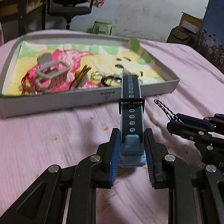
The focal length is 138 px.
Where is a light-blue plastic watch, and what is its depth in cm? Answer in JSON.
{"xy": [132, 149], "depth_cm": 11.1}
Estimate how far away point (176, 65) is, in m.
0.439
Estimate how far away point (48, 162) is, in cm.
11.4
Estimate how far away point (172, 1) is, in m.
1.990
